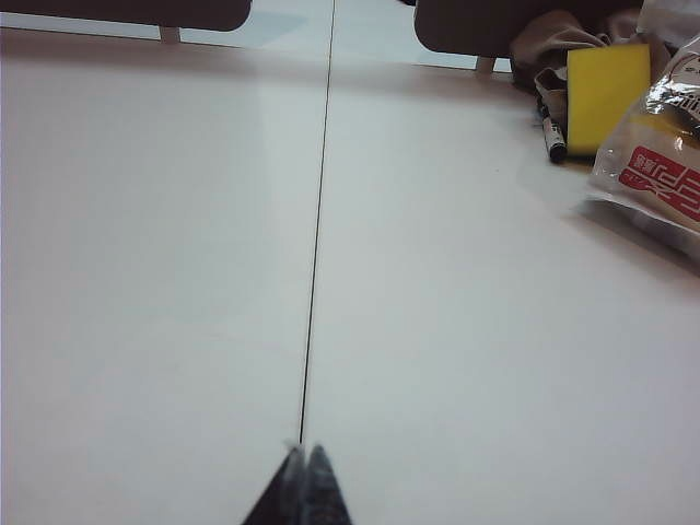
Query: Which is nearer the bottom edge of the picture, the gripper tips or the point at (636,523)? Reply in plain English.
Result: The point at (636,523) is closer to the bottom edge than the gripper tips.
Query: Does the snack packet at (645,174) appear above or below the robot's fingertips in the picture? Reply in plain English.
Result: In the picture, the snack packet at (645,174) is above the robot's fingertips.
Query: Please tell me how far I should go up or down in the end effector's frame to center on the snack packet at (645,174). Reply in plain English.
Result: The up/down offset of the snack packet at (645,174) from the tool axis, in the gripper frame, is 5.3 centimetres down.
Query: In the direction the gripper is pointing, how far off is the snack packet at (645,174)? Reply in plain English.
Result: The along-axis distance from the fingertips to the snack packet at (645,174) works out to 28.1 centimetres.
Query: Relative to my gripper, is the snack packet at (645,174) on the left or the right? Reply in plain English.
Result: Measured against the claw, the snack packet at (645,174) lies right.
